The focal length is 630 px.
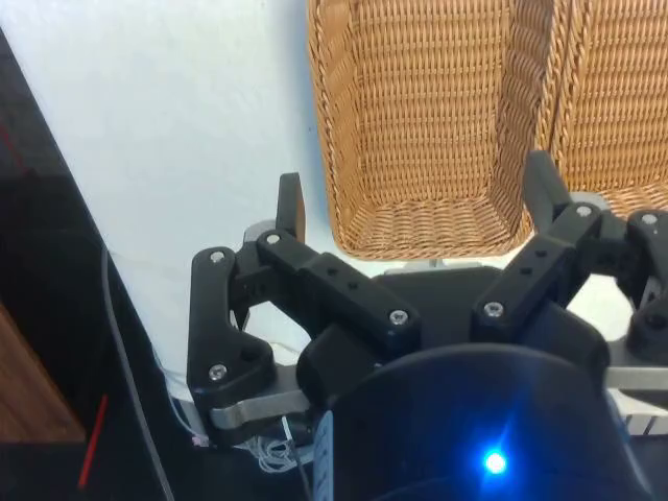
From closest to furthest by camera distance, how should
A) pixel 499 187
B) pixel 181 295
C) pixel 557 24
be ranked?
pixel 557 24 < pixel 499 187 < pixel 181 295

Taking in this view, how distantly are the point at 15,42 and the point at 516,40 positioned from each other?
1.421ft

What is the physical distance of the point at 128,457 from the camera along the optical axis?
1125 millimetres

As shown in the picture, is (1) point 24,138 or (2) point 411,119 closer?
(2) point 411,119

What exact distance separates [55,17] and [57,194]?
1214 millimetres

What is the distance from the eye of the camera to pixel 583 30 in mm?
478

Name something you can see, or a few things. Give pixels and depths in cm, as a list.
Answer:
- basket [419,223]: 66.4 cm

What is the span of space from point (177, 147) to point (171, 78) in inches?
3.03

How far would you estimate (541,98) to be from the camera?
525 mm

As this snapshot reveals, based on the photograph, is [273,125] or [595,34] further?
[273,125]

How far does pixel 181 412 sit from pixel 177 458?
115 millimetres

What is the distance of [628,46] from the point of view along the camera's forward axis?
54.2cm

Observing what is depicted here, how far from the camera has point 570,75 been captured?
1.646 ft

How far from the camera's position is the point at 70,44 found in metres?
0.56

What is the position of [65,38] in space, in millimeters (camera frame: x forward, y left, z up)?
(558, 236, 195)

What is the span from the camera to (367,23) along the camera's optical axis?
20.99 inches

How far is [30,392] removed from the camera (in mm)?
1026

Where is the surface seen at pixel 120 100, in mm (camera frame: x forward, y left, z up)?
(602, 203, 152)
